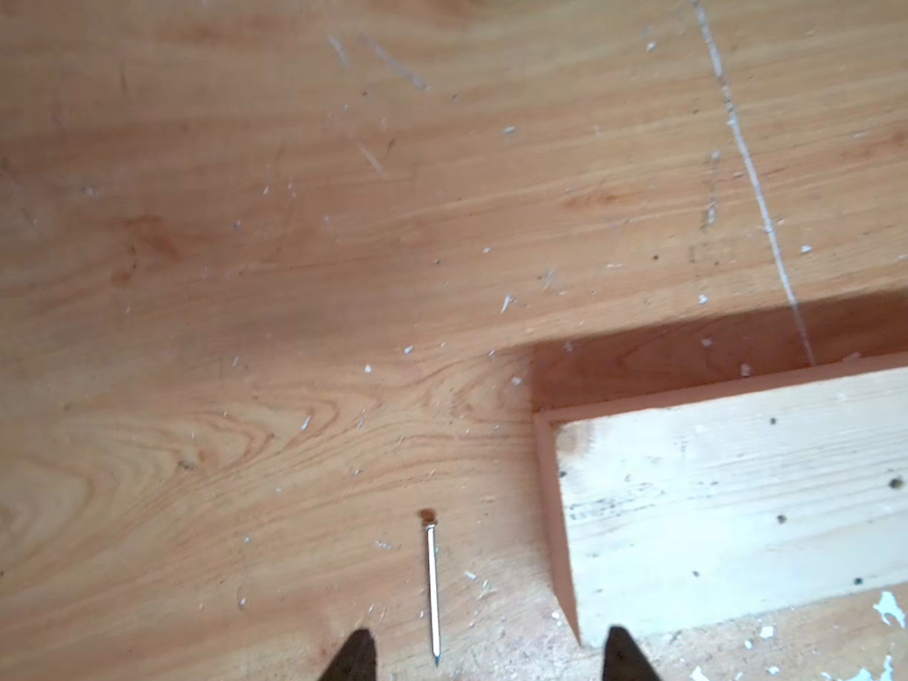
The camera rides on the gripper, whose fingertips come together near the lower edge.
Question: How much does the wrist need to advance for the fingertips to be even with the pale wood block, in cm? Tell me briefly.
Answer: Roughly 7.9 cm.

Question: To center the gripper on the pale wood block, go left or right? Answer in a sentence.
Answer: I'd say right.

